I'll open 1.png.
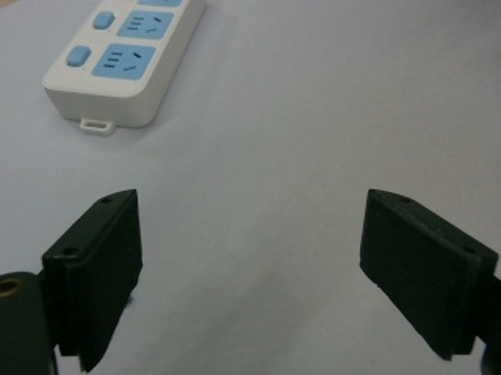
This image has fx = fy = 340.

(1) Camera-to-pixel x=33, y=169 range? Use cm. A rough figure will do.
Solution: about 20cm
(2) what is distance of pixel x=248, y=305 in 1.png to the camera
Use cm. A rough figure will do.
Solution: about 16cm
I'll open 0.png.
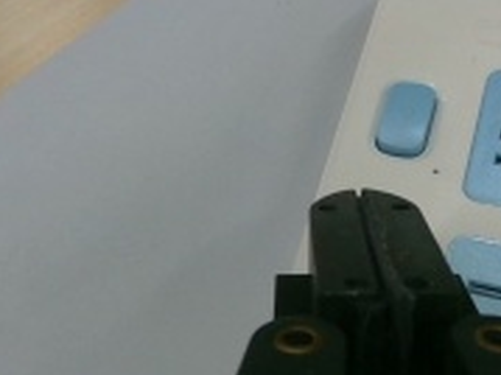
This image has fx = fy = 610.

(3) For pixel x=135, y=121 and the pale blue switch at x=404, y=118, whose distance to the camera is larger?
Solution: pixel x=135, y=121
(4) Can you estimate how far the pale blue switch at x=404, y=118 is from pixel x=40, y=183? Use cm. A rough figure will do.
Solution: about 12cm
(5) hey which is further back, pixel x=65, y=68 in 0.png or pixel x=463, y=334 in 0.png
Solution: pixel x=65, y=68 in 0.png
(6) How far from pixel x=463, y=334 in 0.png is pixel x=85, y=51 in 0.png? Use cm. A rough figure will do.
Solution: about 19cm
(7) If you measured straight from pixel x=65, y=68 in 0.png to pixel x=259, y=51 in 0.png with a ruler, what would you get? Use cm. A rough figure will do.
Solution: about 7cm
